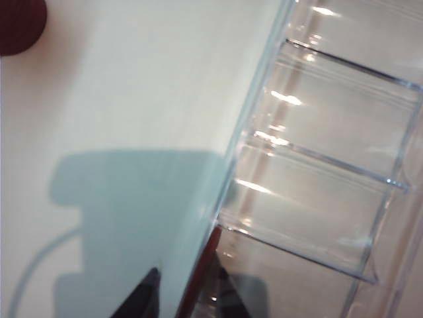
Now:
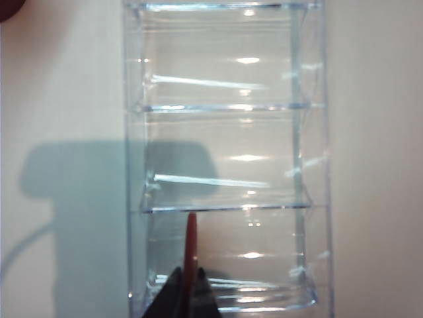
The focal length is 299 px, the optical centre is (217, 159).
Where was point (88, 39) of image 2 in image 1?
[103, 61]
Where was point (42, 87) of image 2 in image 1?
[63, 109]
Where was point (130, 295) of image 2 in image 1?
hidden
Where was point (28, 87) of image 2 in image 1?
[50, 110]
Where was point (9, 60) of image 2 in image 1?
[31, 86]
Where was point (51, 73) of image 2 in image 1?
[70, 96]
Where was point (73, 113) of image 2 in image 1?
[92, 132]
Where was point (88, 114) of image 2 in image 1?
[107, 132]
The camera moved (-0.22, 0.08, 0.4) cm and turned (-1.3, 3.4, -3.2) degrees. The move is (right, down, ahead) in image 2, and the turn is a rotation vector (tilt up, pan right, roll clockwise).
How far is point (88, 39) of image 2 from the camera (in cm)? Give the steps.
Same point in image 1: (103, 61)
Lens distortion: small
Corrected for the turn = (103, 61) rotated by (1.3, -3.4, 3.2) degrees = (87, 44)
Shift in y = 44 - 39 = 5 px, too small to triangulate
Depth by eye: about 13.3 cm
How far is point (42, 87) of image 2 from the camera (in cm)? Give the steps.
Same point in image 1: (63, 109)
Lens distortion: small
Corrected for the turn = (63, 109) rotated by (1.3, -3.4, 3.2) degrees = (42, 91)
Shift in y = 91 - 87 = 4 px, too small to triangulate
Depth by eye: about 13.2 cm
